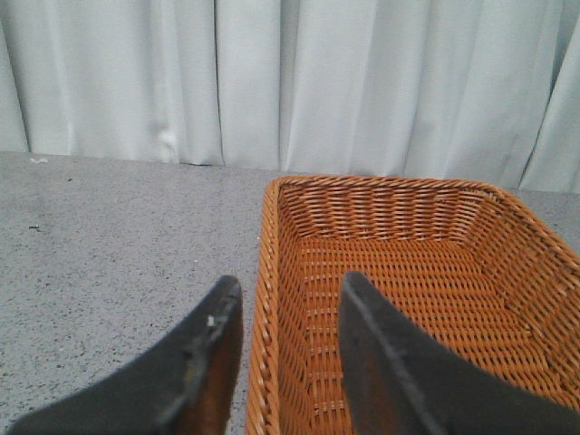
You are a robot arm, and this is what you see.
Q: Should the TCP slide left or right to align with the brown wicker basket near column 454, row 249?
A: right
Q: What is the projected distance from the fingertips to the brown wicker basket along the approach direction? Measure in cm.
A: 30.2 centimetres
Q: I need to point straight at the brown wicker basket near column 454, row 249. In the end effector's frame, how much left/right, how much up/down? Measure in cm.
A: 16.8 centimetres right, 13.2 centimetres down
